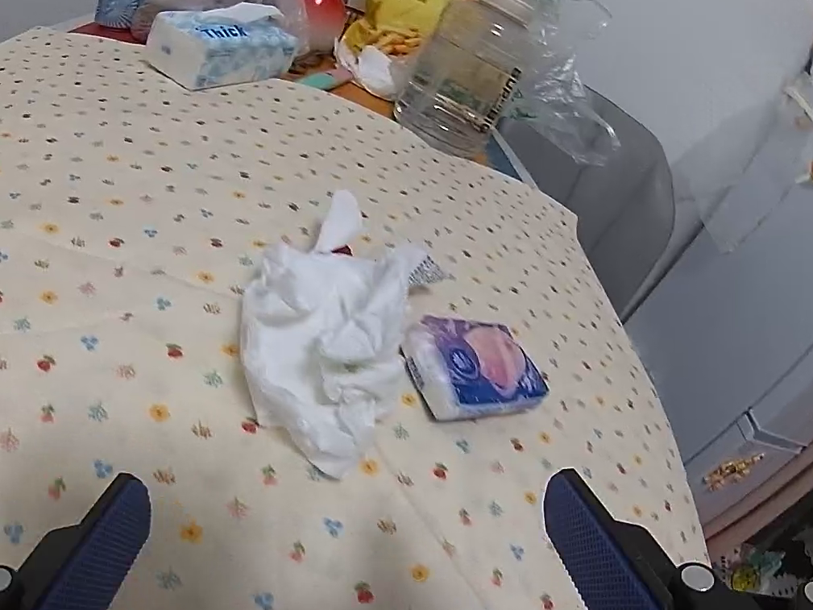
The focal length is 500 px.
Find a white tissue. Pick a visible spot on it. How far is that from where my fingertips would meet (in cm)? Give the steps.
Where the fingertips would meet: pixel (343, 467), depth ≈ 13.1 cm
White tissue: pixel (329, 361), depth ≈ 19.6 cm
Ahead = object depth − fingertip depth = 19.6 − 13.1 = 6.5 cm
Right of the fingertips ≈ -0.6 cm
Down from the fingertips ≈ -2.6 cm
Straight-line distance = √(ahead² + right² + down²) = √(6.5² + (-0.6)² + (-2.6)²) = 7.0 cm
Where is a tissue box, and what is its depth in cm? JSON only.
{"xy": [199, 48], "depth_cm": 38.2}
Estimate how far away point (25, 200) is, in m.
0.233
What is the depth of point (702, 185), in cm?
96.8
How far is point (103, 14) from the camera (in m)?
0.472
